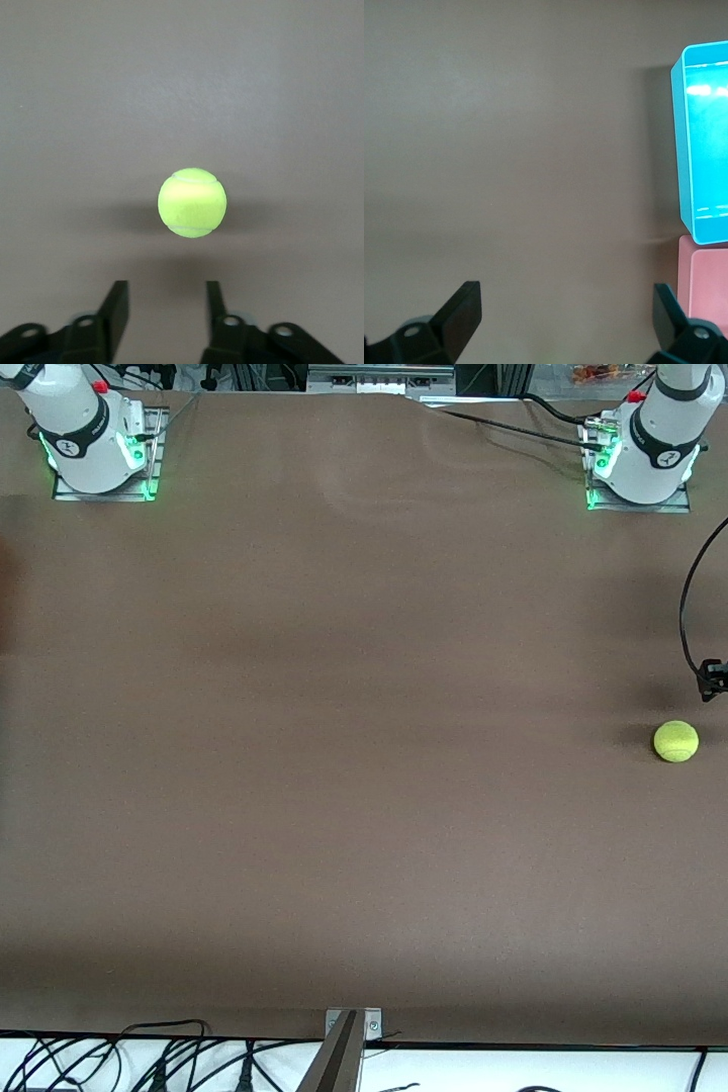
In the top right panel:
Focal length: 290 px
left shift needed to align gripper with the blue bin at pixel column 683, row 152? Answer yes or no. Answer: no
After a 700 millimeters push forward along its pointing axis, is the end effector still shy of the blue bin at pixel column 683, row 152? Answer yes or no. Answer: no
